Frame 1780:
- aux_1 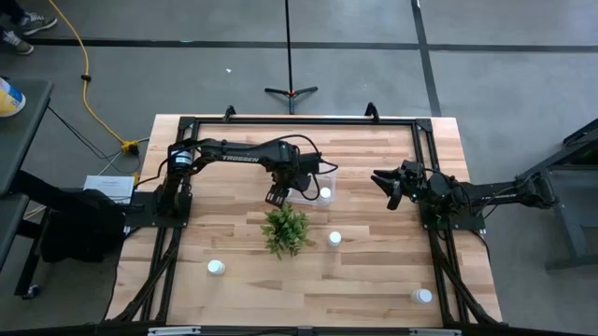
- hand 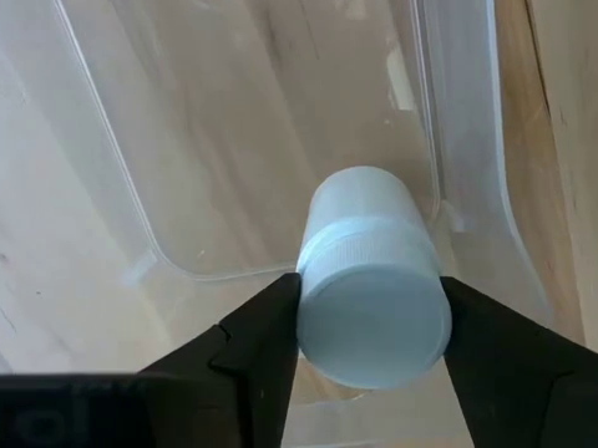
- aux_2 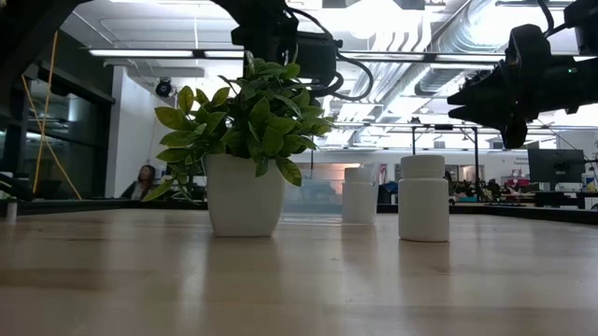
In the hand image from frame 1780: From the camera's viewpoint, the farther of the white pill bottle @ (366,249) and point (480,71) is point (480,71).
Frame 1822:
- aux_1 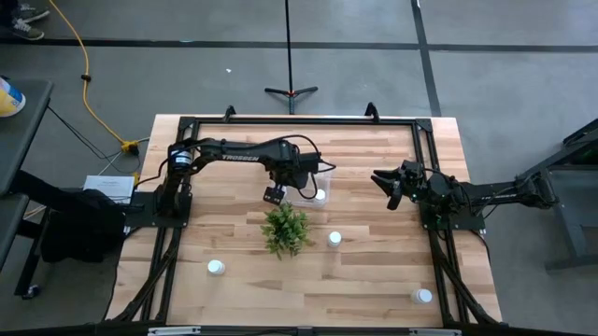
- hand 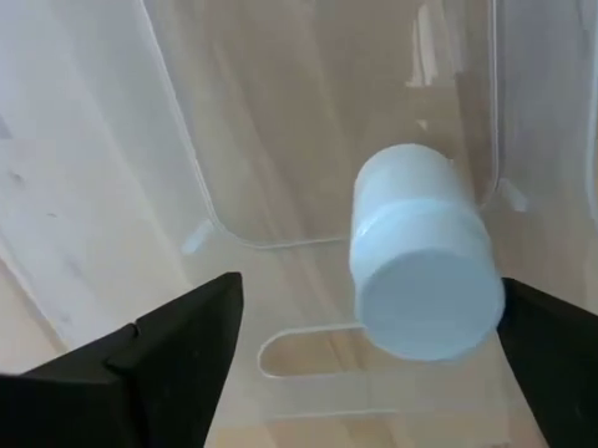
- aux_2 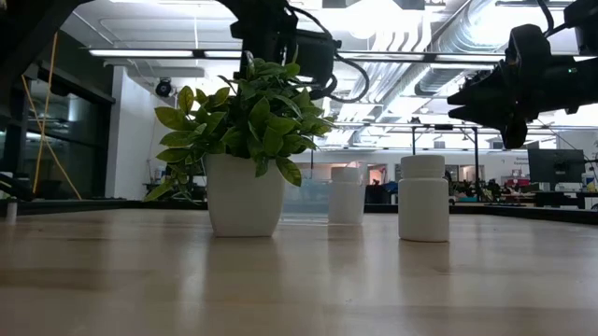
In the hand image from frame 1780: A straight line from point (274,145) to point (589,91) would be 11.3 cm long.
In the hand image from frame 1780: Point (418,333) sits 9.1 cm from the camera.
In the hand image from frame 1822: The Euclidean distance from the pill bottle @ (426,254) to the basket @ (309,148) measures 8.4 cm.
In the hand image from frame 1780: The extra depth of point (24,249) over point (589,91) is 5.8 cm.
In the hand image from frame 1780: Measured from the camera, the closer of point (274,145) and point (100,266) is point (274,145).
